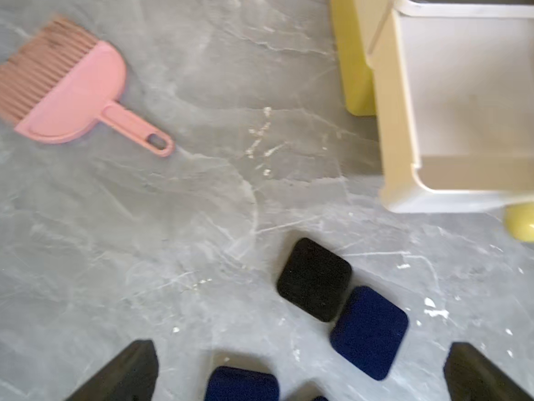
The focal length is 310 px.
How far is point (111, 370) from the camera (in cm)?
8.2
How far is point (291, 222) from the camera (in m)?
0.307
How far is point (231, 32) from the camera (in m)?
0.369
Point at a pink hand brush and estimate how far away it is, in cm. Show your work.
Location: (56, 87)
Edge pixels: (15, 54), (160, 156)
Span in the image = sqrt((160 - 15)^2 + (156 - 54)^2) = 177 px
Actual span ≈ 18.7 cm
Distance from the camera = focal length * actual span / span in the image = 310 * 18.7 / 177 = 32.8 cm
